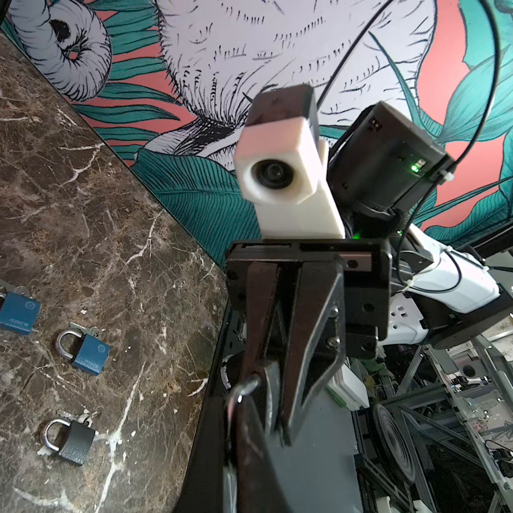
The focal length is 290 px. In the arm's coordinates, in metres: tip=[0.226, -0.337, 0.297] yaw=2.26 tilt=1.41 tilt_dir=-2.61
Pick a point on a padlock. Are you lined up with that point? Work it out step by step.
Padlock: pixel (76, 447)
Where the gripper would land if it went straight down: left of the picture
Gap right in the picture ≈ 0.060 m
Gap up in the picture ≈ 0.066 m
Picture right, in the arm's axes = (cos(yaw), sin(yaw)) = (cos(2.26), sin(2.26)) = (-0.636, 0.772)
Picture up, in the arm's axes = (-sin(yaw), cos(yaw)) = (-0.772, -0.636)
Move = gap right * picture right + gap up * picture up = 0.060 * (-0.636, 0.772) + 0.066 * (-0.772, -0.636) = (-0.089, 0.004) m
Goal = tip + move = (0.226, -0.337) + (-0.089, 0.004) = (0.137, -0.333) m
Distance to move = sqrt((-0.089)^2 + 0.004^2) = 0.089 m
Lined up (within 0.02 m)? 0.089 >= 0.02, so no
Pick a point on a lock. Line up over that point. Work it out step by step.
Lock: pixel (19, 311)
Where the gripper would land if it went straight down: left of the picture
Gap right in the picture ≈ -0.051 m (measured in the arm's xy plane; from this camera angle, the point appears right of the landing spot)
Gap up in the picture ≈ 0.163 m
Picture right, in the arm's axes = (cos(yaw), sin(yaw)) = (cos(2.26), sin(2.26)) = (-0.636, 0.772)
Picture up, in the arm's axes = (-sin(yaw), cos(yaw)) = (-0.772, -0.636)
Move = gap right * picture right + gap up * picture up = -0.051 * (-0.636, 0.772) + 0.163 * (-0.772, -0.636) = (-0.093, -0.143) m
Goal = tip + move = (0.226, -0.337) + (-0.093, -0.143) = (0.133, -0.480) m
Distance to move = sqrt((-0.093)^2 + (-0.143)^2) = 0.171 m
Lined up before the move (within 0.02 m)? 0.171 >= 0.02, so no
